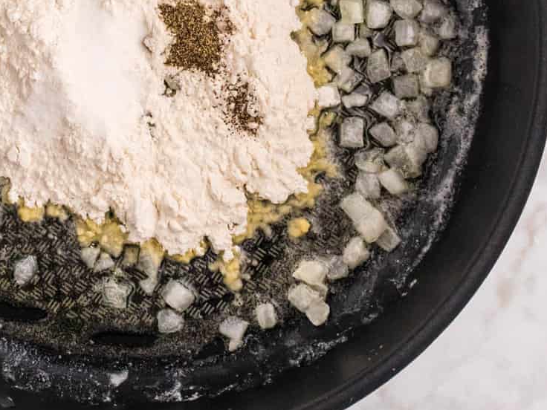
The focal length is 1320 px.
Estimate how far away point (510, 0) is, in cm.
51.3
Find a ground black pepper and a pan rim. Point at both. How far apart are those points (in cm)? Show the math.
Ground black pepper: pixel (207, 56), depth ≈ 49.8 cm
Pan rim: pixel (374, 368), depth ≈ 48.0 cm
Gap across the image ≈ 12.8 cm
Depth gap = 49.8 - 48.0 = 1.8 cm
Distance = √(gap across the image² + depth gap²) = √(12.8² + 1.8²) = 12.9 cm
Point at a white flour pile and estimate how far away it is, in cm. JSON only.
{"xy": [118, 72], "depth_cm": 49.9}
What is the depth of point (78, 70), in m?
0.494
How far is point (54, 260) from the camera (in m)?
0.528
